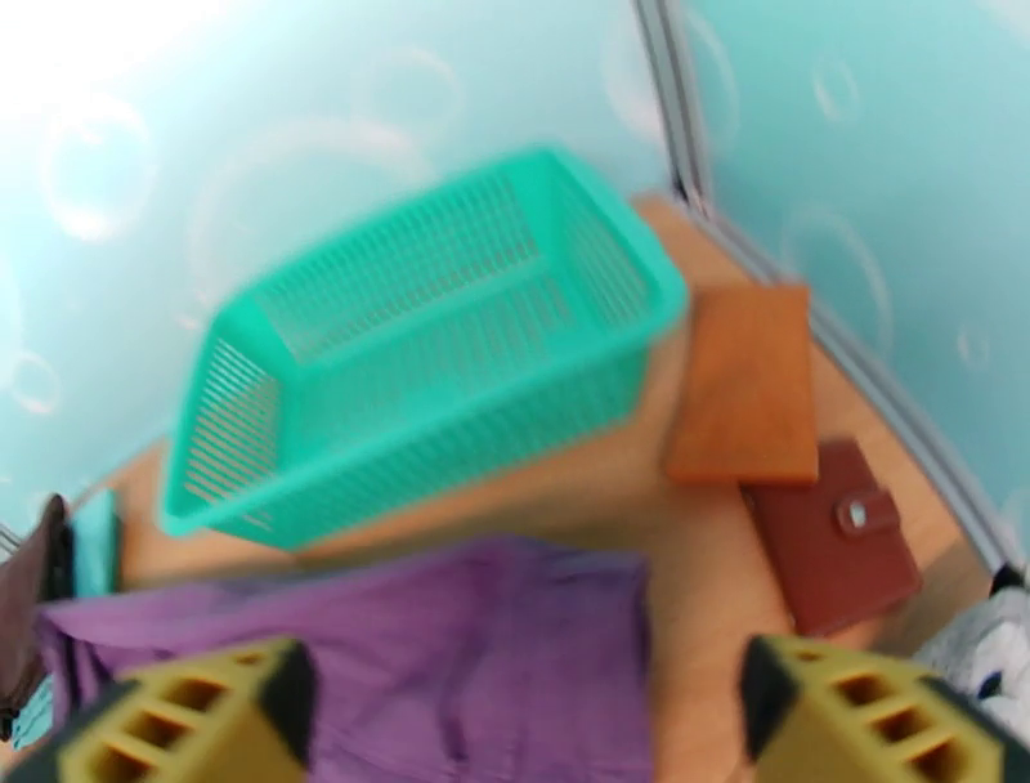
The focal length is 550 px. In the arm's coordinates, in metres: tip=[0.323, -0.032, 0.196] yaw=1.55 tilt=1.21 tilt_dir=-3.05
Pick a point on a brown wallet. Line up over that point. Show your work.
Brown wallet: pixel (838, 553)
Spot straight below the gripper: (636, 741)
Error right in the picture ≈ 0.113 m
Error up in the picture ≈ 0.074 m
Picture right, in the arm's axes = (cos(yaw), sin(yaw)) = (cos(1.55), sin(1.55)) = (0.021, 1.000)
Picture up, in the arm's axes = (-sin(yaw), cos(yaw)) = (-1.000, 0.021)
Move = error right * picture right + error up * picture up = 0.113 * (0.021, 1.000) + 0.074 * (-1.000, 0.021) = (-0.072, 0.115) m
New position = tip + move = (0.323, -0.032) + (-0.072, 0.115) = (0.251, 0.083) m
Distance to move = sqrt((-0.072)^2 + 0.115^2) = 0.136 m
Lined up before the move (within 0.02 m)? 0.136 >= 0.02, so no
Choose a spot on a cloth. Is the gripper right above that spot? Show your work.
Cloth: pixel (448, 640)
Spot straight below the gripper: (636, 741)
Error right in the picture ≈ -0.094 m
Error up in the picture ≈ 0.060 m
Picture right, in the arm's axes = (cos(yaw), sin(yaw)) = (cos(1.55), sin(1.55)) = (0.021, 1.000)
Picture up, in the arm's axes = (-sin(yaw), cos(yaw)) = (-1.000, 0.021)
Move = error right * picture right + error up * picture up = -0.094 * (0.021, 1.000) + 0.060 * (-1.000, 0.021) = (-0.062, -0.093) m
New position = tip + move = (0.323, -0.032) + (-0.062, -0.093) = (0.261, -0.125) m
Distance to move = sqrt((-0.062)^2 + (-0.093)^2) = 0.112 m
Lined up (within 0.02 m)? 0.112 >= 0.02, so no
